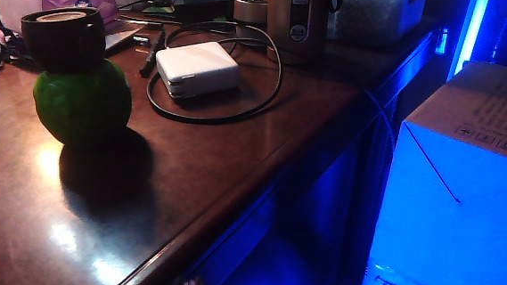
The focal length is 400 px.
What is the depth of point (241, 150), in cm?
35.3
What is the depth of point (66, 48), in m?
0.313
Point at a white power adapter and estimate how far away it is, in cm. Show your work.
Pixel: (199, 69)
Edges: (162, 76), (235, 60)
Apparent size = √((235 − 162)² + (76 − 60)²) = 75 px
True size ≈ 8.3 cm
Depth = focal length × true size / apparent size = 400 × 8.3 / 75 = 44.3 cm
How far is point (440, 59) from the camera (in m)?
0.670
